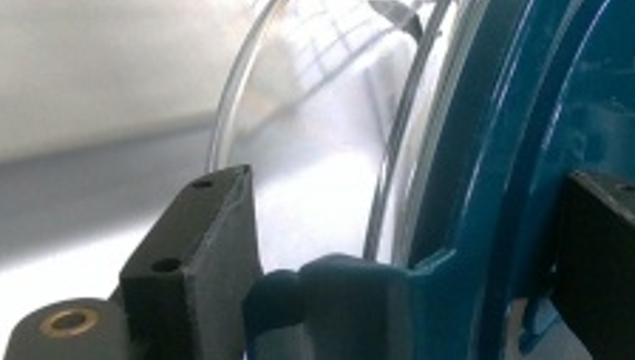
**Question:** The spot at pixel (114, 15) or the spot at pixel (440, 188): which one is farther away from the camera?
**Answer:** the spot at pixel (114, 15)

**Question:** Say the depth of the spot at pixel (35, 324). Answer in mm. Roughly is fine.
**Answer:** 75 mm

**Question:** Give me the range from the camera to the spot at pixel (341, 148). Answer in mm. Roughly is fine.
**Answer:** 114 mm

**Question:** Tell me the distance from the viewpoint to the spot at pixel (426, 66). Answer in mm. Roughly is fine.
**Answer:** 92 mm

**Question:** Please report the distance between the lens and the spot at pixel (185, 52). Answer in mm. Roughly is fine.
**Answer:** 369 mm

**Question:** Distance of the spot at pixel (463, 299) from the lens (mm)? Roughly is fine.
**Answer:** 89 mm

